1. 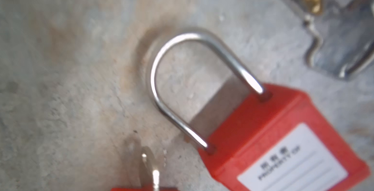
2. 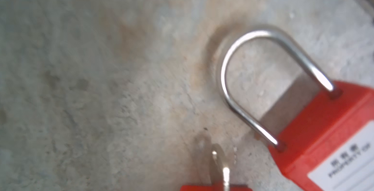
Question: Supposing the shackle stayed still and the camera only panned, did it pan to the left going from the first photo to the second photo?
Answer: yes

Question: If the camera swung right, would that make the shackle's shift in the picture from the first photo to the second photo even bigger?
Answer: no

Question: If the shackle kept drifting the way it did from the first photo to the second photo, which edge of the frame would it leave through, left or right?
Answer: right

